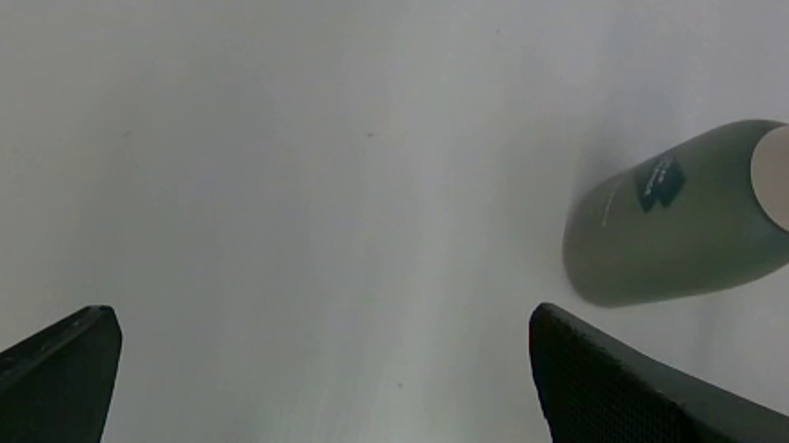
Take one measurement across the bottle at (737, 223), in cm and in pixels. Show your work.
Actual size ~ 6.9 cm
Edge pixels: (709, 131), (754, 279)
Apparent size = sqrt((754 - 709)**2 + (279 - 131)**2) = 155 px
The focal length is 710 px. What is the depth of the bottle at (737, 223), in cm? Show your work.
Distance = focal length * actual size / apparent size = 710 * 6.9 / 155 = 31.6 cm
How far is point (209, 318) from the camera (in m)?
0.382
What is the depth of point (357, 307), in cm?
39.6
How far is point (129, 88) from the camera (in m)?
0.401
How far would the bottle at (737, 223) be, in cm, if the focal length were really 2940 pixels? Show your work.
Distance = focal length * actual size / apparent size = 2940 * 6.9 / 155 = 130.9 cm
